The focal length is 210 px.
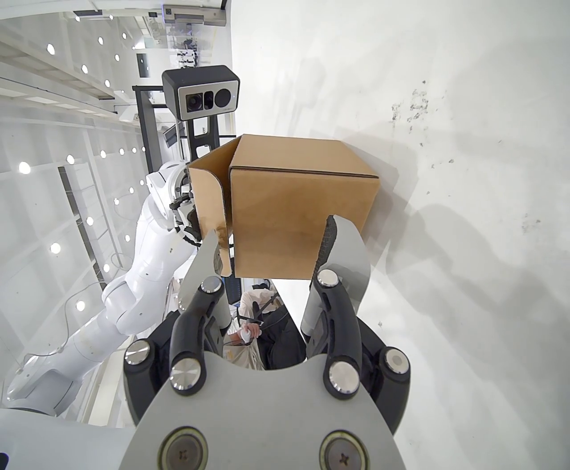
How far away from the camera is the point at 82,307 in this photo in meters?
3.980

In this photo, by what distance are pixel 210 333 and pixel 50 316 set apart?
5.205m

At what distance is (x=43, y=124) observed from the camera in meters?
3.374

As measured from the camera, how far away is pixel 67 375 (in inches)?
15.33

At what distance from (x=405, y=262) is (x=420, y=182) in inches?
1.86

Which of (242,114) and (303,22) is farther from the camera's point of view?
(242,114)

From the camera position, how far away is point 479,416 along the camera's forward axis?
84mm

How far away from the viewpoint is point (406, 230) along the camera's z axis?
121 millimetres

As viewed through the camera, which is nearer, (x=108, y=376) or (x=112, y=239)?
(x=108, y=376)

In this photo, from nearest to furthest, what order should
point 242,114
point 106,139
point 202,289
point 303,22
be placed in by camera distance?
point 202,289
point 303,22
point 242,114
point 106,139

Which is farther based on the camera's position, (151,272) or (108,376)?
(108,376)

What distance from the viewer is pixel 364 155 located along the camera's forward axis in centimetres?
14.8

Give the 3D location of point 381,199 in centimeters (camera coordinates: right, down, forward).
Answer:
(6.9, -1.6, 13.7)

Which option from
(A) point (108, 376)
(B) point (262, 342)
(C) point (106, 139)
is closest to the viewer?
(B) point (262, 342)

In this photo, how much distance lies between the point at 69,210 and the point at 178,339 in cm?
540.6

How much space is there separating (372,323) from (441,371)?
5.5 cm

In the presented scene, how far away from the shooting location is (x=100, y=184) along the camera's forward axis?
4.531 metres

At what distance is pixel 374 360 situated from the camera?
72 millimetres

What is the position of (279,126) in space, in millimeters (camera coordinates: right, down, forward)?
(7, -134, 294)

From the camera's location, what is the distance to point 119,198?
5033mm

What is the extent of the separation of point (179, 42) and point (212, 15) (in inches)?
46.92

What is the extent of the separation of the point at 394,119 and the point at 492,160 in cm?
5.8

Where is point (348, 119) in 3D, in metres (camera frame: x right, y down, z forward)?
(0.056, -0.078, 0.159)
